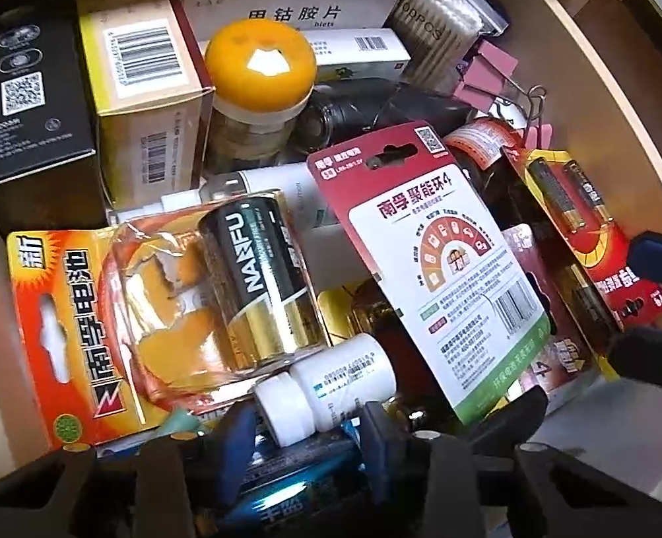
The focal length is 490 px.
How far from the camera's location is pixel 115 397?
162mm

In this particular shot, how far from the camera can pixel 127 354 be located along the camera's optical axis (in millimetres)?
172

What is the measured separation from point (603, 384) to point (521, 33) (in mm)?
216

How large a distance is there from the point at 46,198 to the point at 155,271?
5.3cm

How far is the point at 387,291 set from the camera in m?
0.171

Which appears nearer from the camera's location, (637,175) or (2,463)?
(2,463)

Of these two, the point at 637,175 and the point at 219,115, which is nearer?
the point at 219,115

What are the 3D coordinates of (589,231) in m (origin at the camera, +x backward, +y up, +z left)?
(-0.238, 0.022, -0.137)

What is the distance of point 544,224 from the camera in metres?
0.233

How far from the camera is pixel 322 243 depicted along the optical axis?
0.218 meters

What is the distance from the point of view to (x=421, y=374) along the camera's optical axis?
0.587 ft

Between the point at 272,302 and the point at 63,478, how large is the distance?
96 millimetres

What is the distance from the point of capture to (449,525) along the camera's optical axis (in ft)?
0.217

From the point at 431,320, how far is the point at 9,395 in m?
0.141

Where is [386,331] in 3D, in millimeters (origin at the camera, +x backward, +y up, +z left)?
(-185, -23, -21)

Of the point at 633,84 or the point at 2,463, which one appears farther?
the point at 633,84

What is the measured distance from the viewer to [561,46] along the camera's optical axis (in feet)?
0.835

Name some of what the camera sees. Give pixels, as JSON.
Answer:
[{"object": "blue battery pack", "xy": [289, 493]}]
